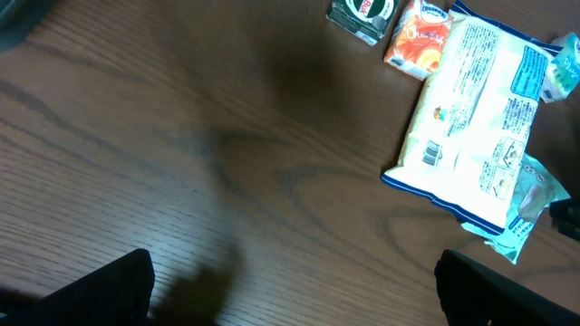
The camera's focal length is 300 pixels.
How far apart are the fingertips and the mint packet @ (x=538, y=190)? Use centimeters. Estimated at 36.6 cm.
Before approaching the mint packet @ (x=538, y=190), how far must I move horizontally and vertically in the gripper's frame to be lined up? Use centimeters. It's 28.0 cm right and 10.1 cm down.
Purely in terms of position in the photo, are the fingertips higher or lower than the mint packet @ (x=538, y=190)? The fingertips are lower in the photo.
